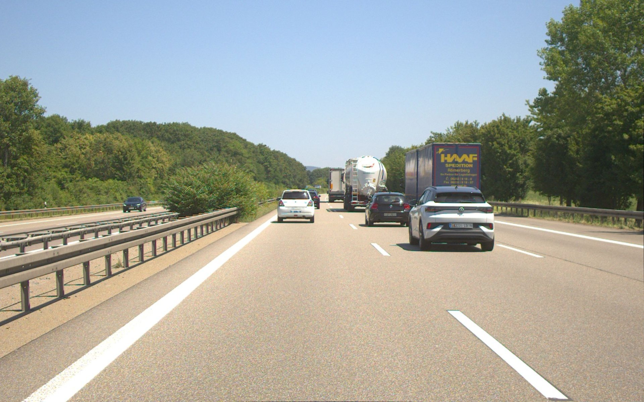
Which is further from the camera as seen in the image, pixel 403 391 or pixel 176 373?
pixel 176 373

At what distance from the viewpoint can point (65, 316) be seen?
538 inches

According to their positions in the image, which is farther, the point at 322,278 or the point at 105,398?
the point at 322,278

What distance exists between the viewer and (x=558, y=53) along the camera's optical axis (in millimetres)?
68567

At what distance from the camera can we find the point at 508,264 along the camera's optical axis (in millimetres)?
23421

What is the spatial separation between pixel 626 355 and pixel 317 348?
2.90m

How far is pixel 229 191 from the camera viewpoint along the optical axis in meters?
50.1

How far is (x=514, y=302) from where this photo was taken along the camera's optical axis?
51.3 feet

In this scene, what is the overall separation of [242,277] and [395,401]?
11497 millimetres

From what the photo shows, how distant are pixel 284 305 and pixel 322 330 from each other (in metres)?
2.60

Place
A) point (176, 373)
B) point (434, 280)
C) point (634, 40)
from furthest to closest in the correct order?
point (634, 40) > point (434, 280) > point (176, 373)

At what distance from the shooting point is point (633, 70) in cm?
7075

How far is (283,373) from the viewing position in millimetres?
9481

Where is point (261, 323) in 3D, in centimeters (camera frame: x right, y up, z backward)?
(-66, -142, -1289)

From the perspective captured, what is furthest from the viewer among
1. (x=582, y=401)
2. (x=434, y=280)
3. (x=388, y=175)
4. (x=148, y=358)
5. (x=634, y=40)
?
(x=388, y=175)

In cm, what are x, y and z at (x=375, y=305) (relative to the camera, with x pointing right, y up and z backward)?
(73, -141, -1497)

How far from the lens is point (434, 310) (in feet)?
47.4

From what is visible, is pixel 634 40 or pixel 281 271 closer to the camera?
pixel 281 271

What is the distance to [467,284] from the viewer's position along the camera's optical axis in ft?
60.3

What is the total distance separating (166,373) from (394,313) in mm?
5125

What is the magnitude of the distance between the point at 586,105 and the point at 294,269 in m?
53.3

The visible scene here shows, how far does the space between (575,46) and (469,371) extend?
6338 centimetres

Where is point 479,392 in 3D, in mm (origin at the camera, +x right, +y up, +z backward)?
(1208, -1474, -8722)
